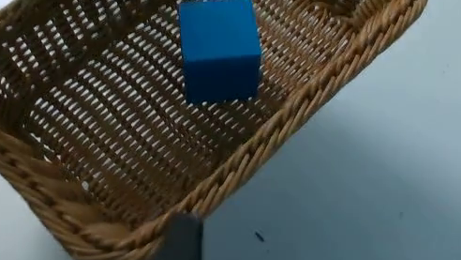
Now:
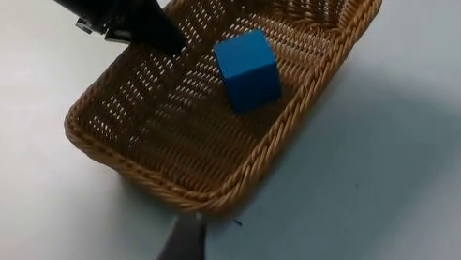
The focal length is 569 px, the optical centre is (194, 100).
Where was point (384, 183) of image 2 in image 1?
[434, 222]
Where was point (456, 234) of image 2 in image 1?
out of view
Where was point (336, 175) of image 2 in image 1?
[380, 204]
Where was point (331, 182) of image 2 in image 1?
[373, 211]
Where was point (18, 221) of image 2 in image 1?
[3, 195]
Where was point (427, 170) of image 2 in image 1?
out of view
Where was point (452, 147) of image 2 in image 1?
out of view
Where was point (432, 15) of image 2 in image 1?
out of view
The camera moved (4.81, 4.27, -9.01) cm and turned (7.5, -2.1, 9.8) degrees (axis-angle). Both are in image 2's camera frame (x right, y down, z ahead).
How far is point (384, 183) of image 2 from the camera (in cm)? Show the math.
Match in image 1: (434, 222)
Lens distortion: small
With the camera's turn undone = (434, 222) rotated by (-7.5, 2.1, -9.8) degrees = (492, 258)
Shift in x = 492 - 384 = 108 px
Pixels from centre = 492 - 194 = 298 px
Depth = (focal length * move right - pixels from centre * move ahead) / shift = (569 * 4.81 - 298 * (-9.01)) / 108 = (2736.89 - (-2684.98)) / 108 = 5421.87 / 108 = 50.2 cm
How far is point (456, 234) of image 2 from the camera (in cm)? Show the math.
Match in image 1: out of view, so can't triangulate
Depth by eye ~ 47.1 cm
